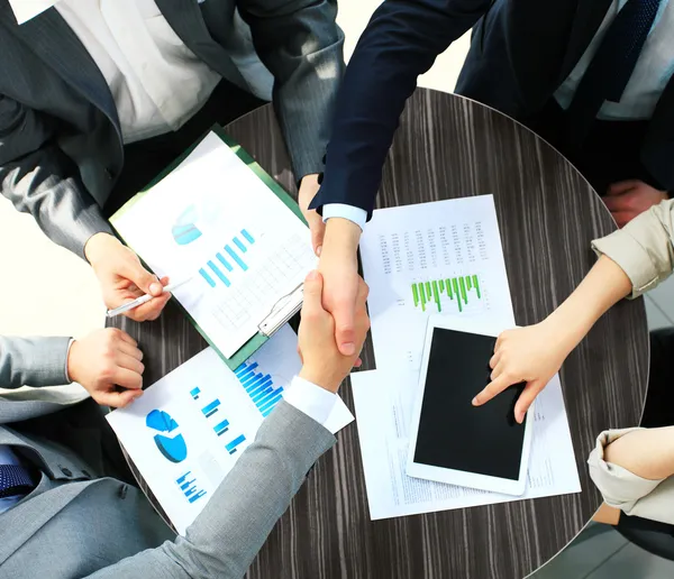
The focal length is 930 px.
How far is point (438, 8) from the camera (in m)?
1.390
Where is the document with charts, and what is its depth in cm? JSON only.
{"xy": [207, 422], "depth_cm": 139.3}
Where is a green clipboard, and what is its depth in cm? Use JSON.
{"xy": [272, 186], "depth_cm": 144.5}
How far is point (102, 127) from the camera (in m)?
1.539
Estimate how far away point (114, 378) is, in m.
1.396
